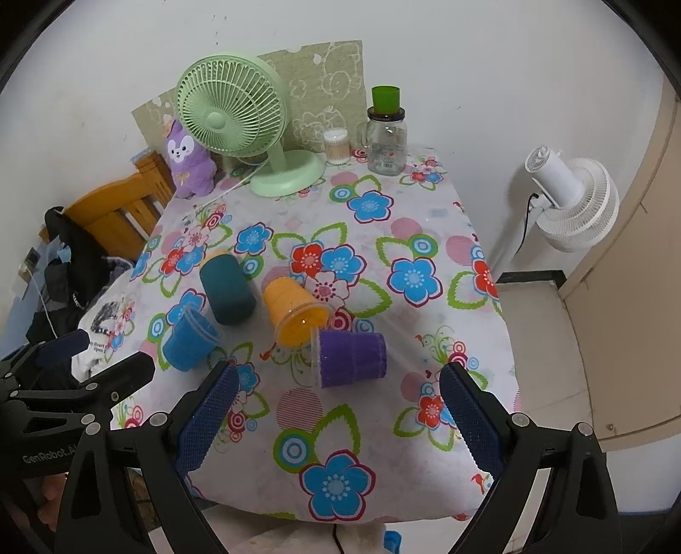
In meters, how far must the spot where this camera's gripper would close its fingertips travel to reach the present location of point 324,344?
0.135

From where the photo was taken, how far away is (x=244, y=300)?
340 mm

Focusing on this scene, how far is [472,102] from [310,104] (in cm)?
39.2

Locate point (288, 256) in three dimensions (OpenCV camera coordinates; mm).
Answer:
(-82, -58, 424)

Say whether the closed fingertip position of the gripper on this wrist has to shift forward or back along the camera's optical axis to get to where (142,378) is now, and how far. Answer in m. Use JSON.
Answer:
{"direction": "back", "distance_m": 0.019}

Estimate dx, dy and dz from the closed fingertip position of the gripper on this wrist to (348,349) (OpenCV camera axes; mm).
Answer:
(9, 23, 136)

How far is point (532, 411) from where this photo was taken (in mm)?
820

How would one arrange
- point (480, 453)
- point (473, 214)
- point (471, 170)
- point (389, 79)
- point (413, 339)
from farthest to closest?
point (473, 214) → point (471, 170) → point (389, 79) → point (413, 339) → point (480, 453)

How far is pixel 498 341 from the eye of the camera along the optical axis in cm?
30.4

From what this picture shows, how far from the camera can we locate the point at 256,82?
0.276 metres

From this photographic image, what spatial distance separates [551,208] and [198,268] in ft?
2.779

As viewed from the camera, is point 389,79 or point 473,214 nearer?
point 389,79

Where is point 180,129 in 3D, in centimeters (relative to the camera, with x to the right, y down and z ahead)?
(-38.6, -39.4, 46.2)

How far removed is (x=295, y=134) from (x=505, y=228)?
78.0 cm

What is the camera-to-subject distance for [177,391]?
319 mm

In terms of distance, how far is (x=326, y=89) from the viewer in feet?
1.507

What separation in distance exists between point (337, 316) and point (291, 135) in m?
0.481

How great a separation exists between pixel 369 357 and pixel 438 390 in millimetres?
102

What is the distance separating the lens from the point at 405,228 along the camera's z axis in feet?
1.397

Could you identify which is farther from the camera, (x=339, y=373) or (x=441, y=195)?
(x=441, y=195)

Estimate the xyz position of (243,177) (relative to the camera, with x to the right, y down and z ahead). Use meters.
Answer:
(-0.239, -0.289, 0.586)

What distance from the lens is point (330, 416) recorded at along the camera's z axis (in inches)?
11.34

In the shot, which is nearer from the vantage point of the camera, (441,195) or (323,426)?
(323,426)

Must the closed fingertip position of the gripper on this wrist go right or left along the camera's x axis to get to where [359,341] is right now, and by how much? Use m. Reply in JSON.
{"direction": "right", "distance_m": 0.021}

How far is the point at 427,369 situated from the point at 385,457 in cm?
11.9

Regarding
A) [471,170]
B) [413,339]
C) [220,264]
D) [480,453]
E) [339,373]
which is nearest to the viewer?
[480,453]

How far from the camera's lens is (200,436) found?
7.4 cm
